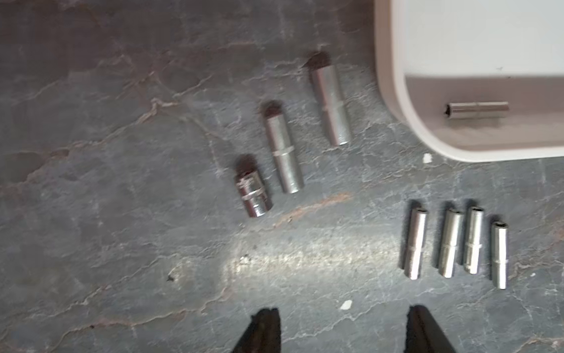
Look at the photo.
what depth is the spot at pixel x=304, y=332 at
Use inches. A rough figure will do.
10 inches
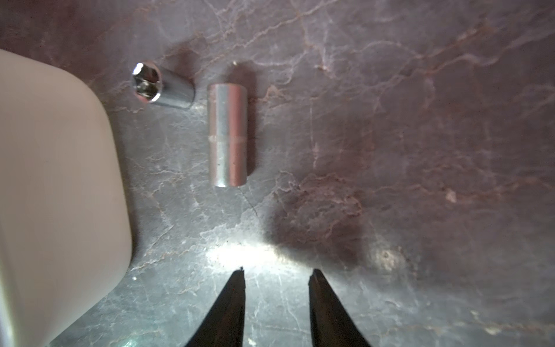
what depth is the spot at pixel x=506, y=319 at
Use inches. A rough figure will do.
4 inches
